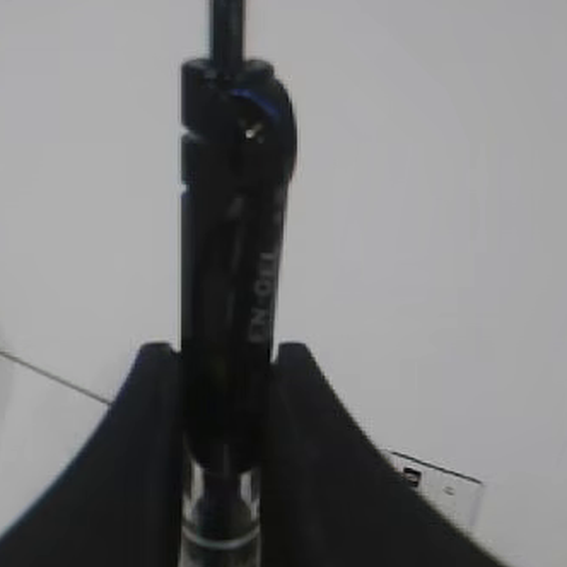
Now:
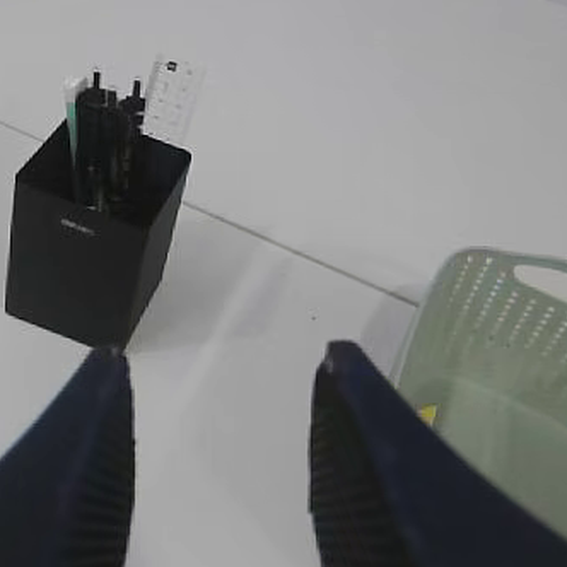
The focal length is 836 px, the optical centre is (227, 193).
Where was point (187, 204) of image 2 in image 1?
hidden
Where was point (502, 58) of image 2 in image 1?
out of view
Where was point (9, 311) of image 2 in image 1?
out of view
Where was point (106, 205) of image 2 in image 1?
out of view
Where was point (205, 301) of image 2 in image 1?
out of view
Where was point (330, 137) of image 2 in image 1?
out of view
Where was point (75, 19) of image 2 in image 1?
hidden
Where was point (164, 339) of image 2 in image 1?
out of view
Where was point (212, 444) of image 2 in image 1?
out of view
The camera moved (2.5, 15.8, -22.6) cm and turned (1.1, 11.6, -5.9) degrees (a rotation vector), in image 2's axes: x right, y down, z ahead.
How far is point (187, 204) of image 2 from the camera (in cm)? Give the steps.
In image 1: hidden, so can't triangulate
Depth ≈ 59.3 cm
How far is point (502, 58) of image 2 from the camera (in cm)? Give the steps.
In image 1: out of view, so can't triangulate
Depth ≈ 85.2 cm
